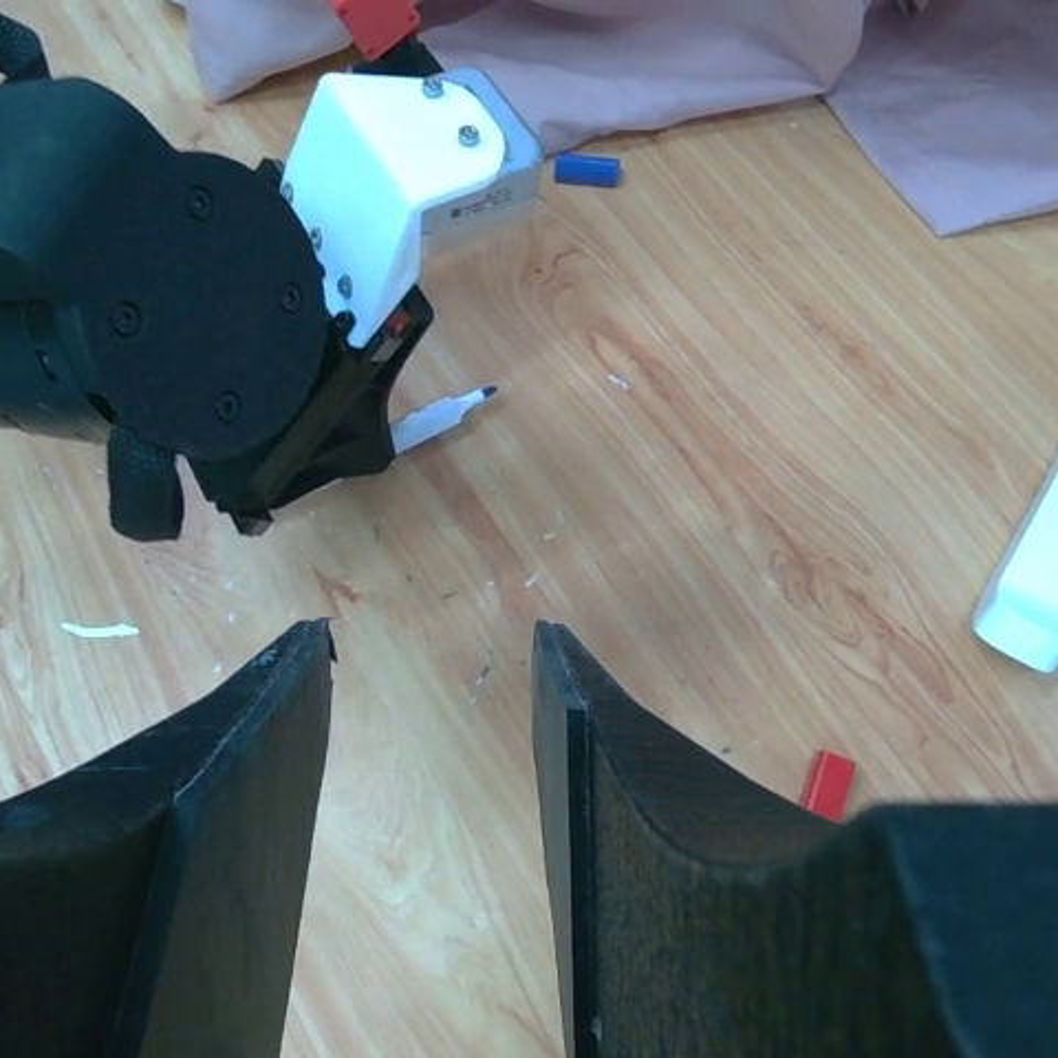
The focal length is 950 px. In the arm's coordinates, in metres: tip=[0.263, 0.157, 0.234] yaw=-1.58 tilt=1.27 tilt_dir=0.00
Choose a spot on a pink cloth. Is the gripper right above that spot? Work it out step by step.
Pink cloth: at (909, 89)
Spot straight below the gripper: (483, 811)
Error right in the image ≈ 0.205 m
Error up in the image ≈ 0.324 m
Image right, in the arm's axes = (cos(yaw), sin(yaw)) = (cos(-1.58), sin(-1.58)) = (-0.009, -1.000)
Image up, in the arm's axes = (-sin(yaw), cos(yaw)) = (1.000, -0.009)
Move = error right × image right + error up × image up = 0.205 × (-0.009, -1.000) + 0.324 × (1.000, -0.009) = (0.322, -0.208) m
Goal = tip + move = (0.263, 0.157) + (0.322, -0.208) = (0.585, -0.051) m
Distance to move = √(0.322² + (-0.208)²) = 0.383 m
Lined up (within 0.02 m)? 0.383 ≥ 0.02, so no
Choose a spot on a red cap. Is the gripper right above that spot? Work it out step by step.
Red cap: at (827, 781)
Spot straight below the gripper: (483, 811)
Error right in the image ≈ 0.122 m
Error up in the image ≈ 0.007 m
Image right, in the arm's axes = (cos(yaw), sin(yaw)) = (cos(-1.58), sin(-1.58)) = (-0.009, -1.000)
Image up, in the arm's axes = (-sin(yaw), cos(yaw)) = (1.000, -0.009)
Move = error right × image right + error up × image up = 0.122 × (-0.009, -1.000) + 0.007 × (1.000, -0.009) = (0.006, -0.122) m
Goal = tip + move = (0.263, 0.157) + (0.006, -0.122) = (0.269, 0.035) m
Distance to move = √(0.006² + (-0.122)²) = 0.122 m
Lined up (within 0.02 m)? 0.122 ≥ 0.02, so no
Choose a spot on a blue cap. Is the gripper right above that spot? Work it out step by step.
Blue cap: at (585, 170)
Spot straight below the gripper: (483, 811)
Error right in the image ≈ 0.050 m
Error up in the image ≈ 0.287 m
Image right, in the arm's axes = (cos(yaw), sin(yaw)) = (cos(-1.58), sin(-1.58)) = (-0.009, -1.000)
Image up, in the arm's axes = (-sin(yaw), cos(yaw)) = (1.000, -0.009)
Move = error right × image right + error up × image up = 0.050 × (-0.009, -1.000) + 0.287 × (1.000, -0.009) = (0.287, -0.053) m
Goal = tip + move = (0.263, 0.157) + (0.287, -0.053) = (0.550, 0.104) m
Distance to move = √(0.287² + (-0.053)²) = 0.292 m
Lined up (within 0.02 m)? 0.292 ≥ 0.02, so no
